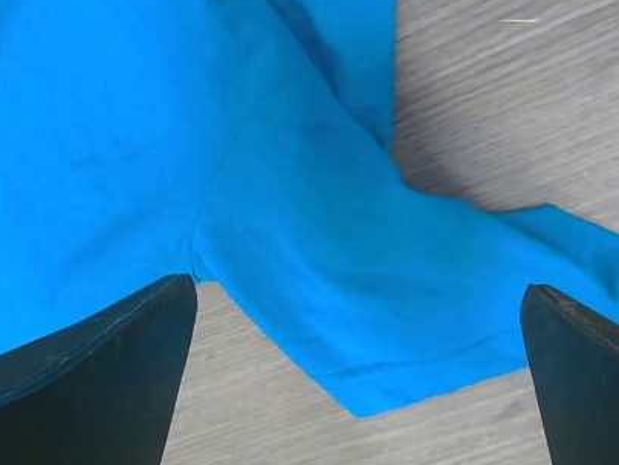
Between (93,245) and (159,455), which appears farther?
(93,245)

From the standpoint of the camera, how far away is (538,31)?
0.657 feet

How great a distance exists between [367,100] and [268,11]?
1.85 inches

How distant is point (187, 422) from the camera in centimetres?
27.1

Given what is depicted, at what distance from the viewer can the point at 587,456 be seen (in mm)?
103

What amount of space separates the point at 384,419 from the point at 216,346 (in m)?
0.078

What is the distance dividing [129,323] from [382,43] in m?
0.140

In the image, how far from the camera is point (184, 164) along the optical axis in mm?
236

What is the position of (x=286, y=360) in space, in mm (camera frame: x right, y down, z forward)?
(-9, 53, 253)

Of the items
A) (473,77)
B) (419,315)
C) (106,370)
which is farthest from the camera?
(419,315)

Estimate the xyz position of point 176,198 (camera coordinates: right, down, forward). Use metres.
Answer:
(-0.052, -0.014, 0.240)

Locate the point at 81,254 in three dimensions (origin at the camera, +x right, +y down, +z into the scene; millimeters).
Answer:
(-93, 9, 256)

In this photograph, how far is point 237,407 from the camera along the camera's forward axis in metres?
0.264

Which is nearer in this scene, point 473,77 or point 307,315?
point 473,77

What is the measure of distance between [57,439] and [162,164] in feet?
0.524

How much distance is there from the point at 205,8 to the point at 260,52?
25 mm

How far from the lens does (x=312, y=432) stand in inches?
10.25

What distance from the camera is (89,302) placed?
0.856 feet

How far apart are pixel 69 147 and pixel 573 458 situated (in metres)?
0.211

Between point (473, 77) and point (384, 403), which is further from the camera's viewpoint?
point (384, 403)

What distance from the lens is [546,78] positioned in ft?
0.668

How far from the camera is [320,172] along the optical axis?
22.5cm

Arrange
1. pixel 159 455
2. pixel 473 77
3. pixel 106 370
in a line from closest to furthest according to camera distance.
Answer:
pixel 106 370, pixel 159 455, pixel 473 77
